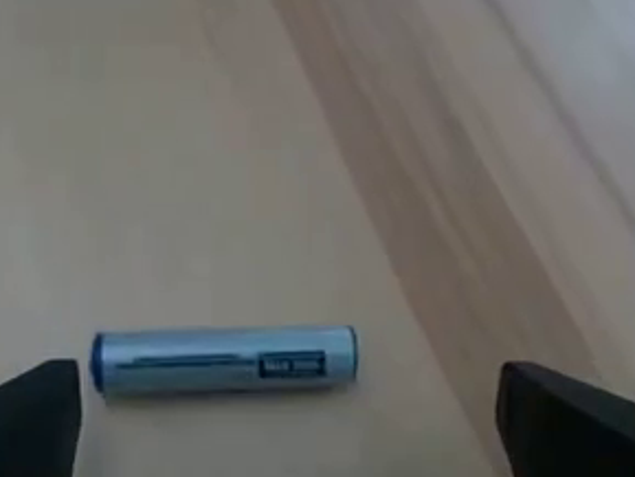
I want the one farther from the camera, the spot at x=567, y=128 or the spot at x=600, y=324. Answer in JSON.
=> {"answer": "spot at x=567, y=128"}
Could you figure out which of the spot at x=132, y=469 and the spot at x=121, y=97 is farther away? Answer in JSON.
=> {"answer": "spot at x=121, y=97"}
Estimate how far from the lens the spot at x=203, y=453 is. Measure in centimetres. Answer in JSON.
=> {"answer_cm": 11.5}
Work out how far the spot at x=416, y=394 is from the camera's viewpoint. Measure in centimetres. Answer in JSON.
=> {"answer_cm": 12.5}
